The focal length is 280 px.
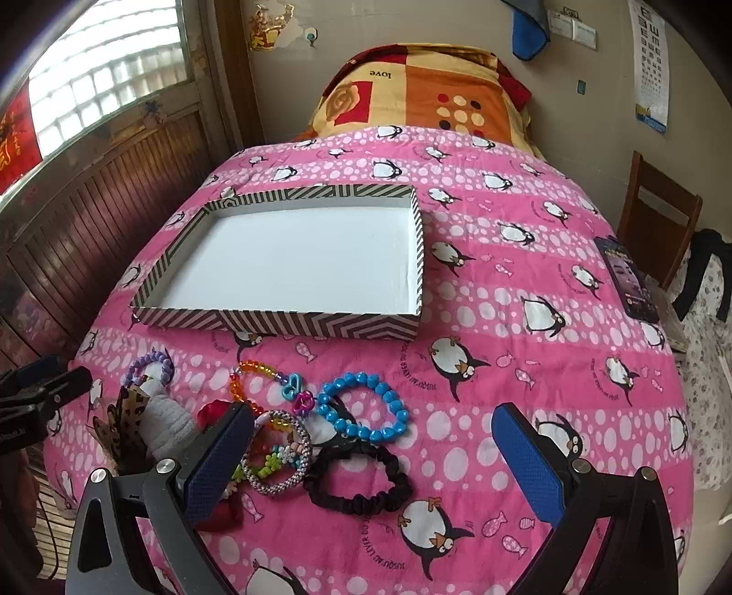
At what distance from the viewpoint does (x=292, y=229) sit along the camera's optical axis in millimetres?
358

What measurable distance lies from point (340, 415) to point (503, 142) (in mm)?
641

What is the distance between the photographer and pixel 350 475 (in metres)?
0.180

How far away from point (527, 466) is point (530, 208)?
424 mm

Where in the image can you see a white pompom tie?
(164, 424)

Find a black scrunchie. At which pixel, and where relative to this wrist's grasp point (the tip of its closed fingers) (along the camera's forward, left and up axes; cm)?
(361,483), offset (4.7, 0.6, -7.5)

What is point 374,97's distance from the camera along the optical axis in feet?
1.675

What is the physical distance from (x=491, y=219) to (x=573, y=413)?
28.3cm

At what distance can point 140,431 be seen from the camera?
0.505ft

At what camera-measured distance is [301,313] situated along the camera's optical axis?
22.0 centimetres

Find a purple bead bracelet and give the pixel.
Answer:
(141,362)

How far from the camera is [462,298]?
0.273 m

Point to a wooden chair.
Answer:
(654, 219)

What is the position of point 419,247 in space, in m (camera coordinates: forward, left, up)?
(0.279, -0.052, 0.079)

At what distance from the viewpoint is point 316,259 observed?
0.317 metres

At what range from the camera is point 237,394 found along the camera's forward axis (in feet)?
0.711

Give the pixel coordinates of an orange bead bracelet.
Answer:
(249, 385)

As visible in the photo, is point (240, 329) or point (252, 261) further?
point (252, 261)

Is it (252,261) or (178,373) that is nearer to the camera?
(178,373)

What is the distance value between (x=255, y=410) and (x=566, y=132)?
103.0 centimetres

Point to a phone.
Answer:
(626, 278)

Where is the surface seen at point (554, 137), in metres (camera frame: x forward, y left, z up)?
(0.588, -0.577, 0.580)

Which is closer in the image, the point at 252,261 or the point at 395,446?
the point at 395,446
